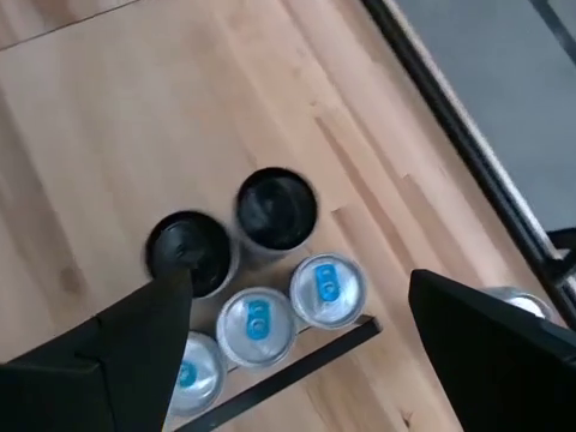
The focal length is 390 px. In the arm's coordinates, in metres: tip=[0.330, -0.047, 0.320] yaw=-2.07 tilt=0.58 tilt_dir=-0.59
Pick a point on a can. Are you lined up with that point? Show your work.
Can: at (257, 318)
Where the gripper would land: (275, 293)
Offset right in the image ≈ -0.012 m
Offset up in the image ≈ -0.016 m
Image right, in the arm's axes = (cos(yaw), sin(yaw)) = (cos(-2.07), sin(-2.07)) = (-0.479, -0.878)
Image up, in the arm's axes = (-sin(yaw), cos(yaw)) = (0.878, -0.479)
Move = offset right × image right + offset up × image up = -0.012 × (-0.479, -0.878) + (-0.016) × (0.878, -0.479) = (-0.008, 0.018) m
New position = tip + move = (0.330, -0.047) + (-0.008, 0.018) = (0.322, -0.029) m
Length of the move = √((-0.008)² + 0.018²) = 0.01970 m
Lined up (within 0.02 m)? 0.01970 < 0.02, so yes
